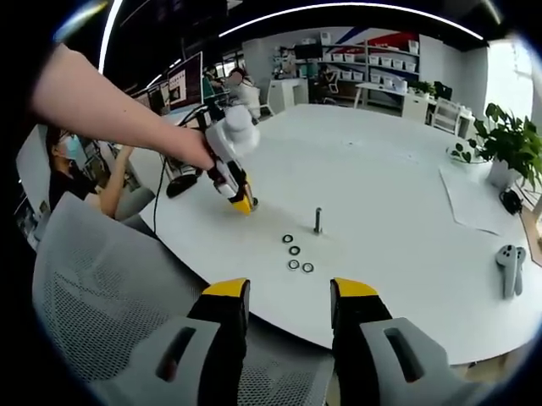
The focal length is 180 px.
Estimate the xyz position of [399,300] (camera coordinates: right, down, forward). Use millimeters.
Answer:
(183, 154, 200)

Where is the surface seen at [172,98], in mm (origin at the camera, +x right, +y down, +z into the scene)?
(-580, -550, 699)

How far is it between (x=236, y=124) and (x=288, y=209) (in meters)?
0.211

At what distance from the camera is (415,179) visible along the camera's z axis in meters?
0.399

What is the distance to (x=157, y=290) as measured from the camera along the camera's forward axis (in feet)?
0.777

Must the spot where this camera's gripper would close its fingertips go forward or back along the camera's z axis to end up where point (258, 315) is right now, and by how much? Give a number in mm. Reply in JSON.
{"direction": "forward", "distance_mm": 95}

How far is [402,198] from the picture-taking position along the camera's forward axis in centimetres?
35.6

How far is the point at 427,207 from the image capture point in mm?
321

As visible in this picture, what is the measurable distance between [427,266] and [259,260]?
31.0 centimetres

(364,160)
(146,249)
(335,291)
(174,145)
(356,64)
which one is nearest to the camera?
(335,291)

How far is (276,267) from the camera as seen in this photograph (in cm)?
28.2

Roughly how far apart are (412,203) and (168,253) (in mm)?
576

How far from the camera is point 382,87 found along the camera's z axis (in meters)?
2.305

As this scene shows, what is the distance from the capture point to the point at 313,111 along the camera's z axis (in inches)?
37.13

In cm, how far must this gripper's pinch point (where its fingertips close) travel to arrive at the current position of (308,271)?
15.6

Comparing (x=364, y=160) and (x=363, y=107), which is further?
(x=363, y=107)

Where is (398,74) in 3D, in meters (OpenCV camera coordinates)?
(3.115, -3.406, 3.028)

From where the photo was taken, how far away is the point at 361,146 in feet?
1.827

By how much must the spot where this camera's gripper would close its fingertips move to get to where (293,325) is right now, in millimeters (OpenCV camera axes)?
(6, 119, 79)

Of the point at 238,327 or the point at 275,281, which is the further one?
the point at 275,281

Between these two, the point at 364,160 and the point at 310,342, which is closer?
the point at 310,342

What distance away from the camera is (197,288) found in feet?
0.884

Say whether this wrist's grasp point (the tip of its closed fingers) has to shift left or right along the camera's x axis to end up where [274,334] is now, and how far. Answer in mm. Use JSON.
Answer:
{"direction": "left", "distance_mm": 21}

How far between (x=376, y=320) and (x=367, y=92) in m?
5.264

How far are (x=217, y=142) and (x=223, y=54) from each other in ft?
16.906

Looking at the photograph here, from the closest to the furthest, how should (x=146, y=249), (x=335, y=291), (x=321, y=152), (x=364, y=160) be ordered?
1. (x=335, y=291)
2. (x=146, y=249)
3. (x=364, y=160)
4. (x=321, y=152)

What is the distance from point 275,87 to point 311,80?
107.3 cm
